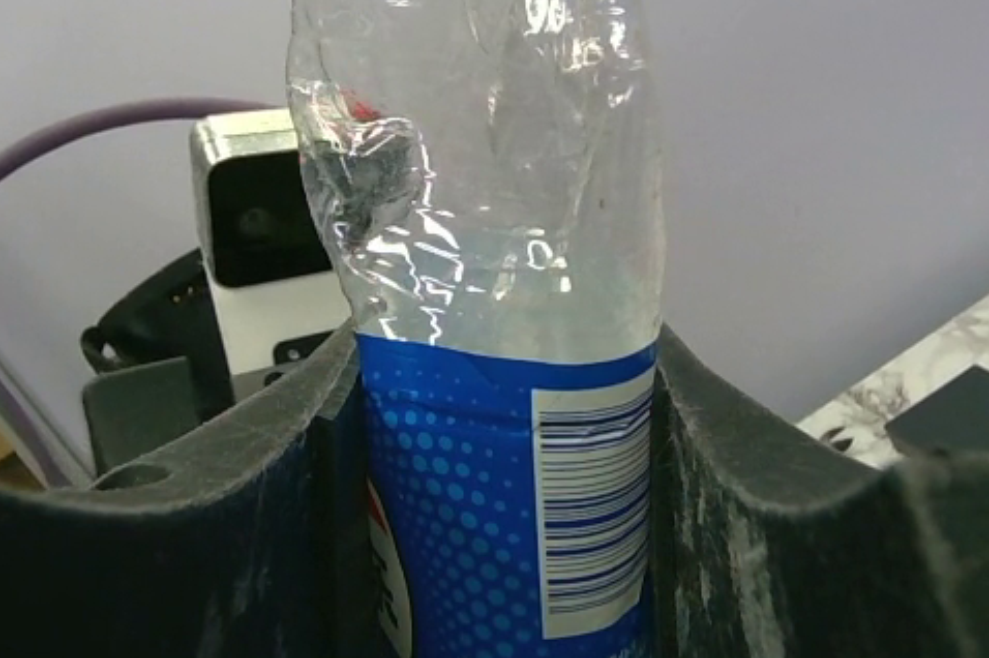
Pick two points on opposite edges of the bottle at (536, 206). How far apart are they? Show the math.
Actual span: about 4.6 cm
Edges: (315, 217), (658, 201)
Apparent span = sqrt((658 - 315)^2 + (217 - 201)^2) = 343 px
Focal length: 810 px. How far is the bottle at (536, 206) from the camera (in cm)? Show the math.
Depth = focal length * actual span / apparent span = 810 * 4.6 / 343 = 10.9 cm
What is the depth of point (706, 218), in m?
0.809
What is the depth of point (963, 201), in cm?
85.9
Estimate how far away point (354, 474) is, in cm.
8.9
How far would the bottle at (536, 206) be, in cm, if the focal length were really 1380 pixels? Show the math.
Depth = focal length * actual span / apparent span = 1380 * 4.6 / 343 = 18.5 cm
